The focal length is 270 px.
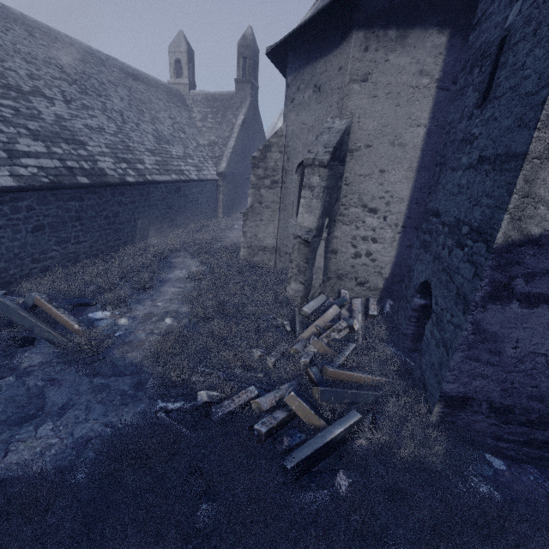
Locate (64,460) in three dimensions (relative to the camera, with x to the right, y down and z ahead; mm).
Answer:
(-2741, 2427, 3588)

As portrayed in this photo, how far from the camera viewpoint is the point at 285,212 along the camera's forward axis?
32.8 feet

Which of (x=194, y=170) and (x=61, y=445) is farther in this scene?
(x=194, y=170)

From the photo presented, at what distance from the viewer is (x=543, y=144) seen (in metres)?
2.90

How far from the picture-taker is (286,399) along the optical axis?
13.3ft

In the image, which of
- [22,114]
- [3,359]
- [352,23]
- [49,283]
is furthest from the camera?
[22,114]

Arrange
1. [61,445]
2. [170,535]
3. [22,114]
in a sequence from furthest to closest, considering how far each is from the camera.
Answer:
[22,114] > [61,445] > [170,535]

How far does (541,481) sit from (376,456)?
7.83 feet

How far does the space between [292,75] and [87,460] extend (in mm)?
10633

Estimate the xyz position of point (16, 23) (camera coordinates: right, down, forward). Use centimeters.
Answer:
(-1065, -1037, 1134)

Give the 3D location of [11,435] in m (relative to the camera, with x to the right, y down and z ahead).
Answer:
(-3.68, 2.25, 3.84)

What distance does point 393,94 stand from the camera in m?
6.47

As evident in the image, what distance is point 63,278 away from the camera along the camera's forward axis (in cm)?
779

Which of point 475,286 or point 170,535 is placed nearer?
point 170,535

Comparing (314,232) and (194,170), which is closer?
(314,232)

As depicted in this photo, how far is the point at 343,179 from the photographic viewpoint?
7.36 metres

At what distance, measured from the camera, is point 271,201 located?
1009 centimetres

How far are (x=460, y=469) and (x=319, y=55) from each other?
30.8 ft

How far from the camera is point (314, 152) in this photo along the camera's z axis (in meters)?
6.68

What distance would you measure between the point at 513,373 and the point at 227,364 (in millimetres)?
4379

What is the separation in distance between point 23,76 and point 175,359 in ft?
38.8

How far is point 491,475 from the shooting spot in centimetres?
384

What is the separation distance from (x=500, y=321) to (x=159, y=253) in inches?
419
